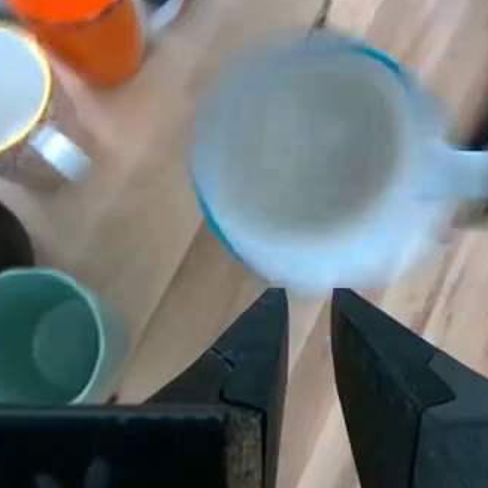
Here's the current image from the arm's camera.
Q: Want the teal green mug at (36, 343) closer to the image centre? Push it from which side, left or right?
A: left
Q: If this image is rotated 90 degrees counterclockwise, would the teal green mug at (36, 343) end up below or above the gripper?
A: below
